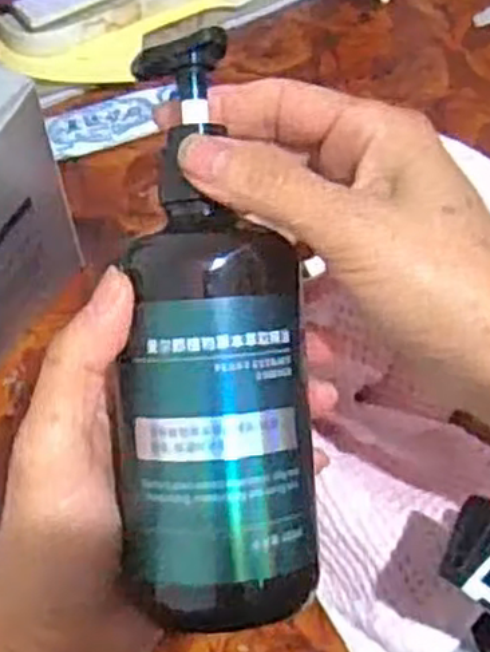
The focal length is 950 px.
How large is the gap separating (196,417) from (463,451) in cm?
13.4

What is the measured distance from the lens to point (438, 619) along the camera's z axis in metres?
0.353

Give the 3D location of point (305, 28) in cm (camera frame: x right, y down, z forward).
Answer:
(3.8, -18.4, 57.5)

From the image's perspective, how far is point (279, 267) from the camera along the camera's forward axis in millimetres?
292

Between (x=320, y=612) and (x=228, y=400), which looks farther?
(x=320, y=612)

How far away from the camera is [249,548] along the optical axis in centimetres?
29.1

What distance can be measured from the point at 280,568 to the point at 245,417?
0.152 ft

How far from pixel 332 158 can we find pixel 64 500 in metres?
0.131

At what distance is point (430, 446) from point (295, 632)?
0.087m

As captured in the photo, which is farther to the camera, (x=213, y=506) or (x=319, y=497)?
(x=319, y=497)

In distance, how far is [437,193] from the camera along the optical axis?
10.70 inches

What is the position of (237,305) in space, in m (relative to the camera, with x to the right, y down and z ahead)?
(-0.002, -0.006, 0.287)

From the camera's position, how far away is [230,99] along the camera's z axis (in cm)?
31.1

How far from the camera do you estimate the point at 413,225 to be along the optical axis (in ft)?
0.872

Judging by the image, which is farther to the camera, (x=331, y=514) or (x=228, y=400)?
(x=331, y=514)

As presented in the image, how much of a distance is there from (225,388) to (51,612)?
0.266ft

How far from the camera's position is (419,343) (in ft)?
0.883

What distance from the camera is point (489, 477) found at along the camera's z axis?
1.222 feet

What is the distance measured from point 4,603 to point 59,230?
19.0 centimetres

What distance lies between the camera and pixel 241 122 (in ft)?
1.023

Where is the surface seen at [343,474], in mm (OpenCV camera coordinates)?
(37, 56, 368)
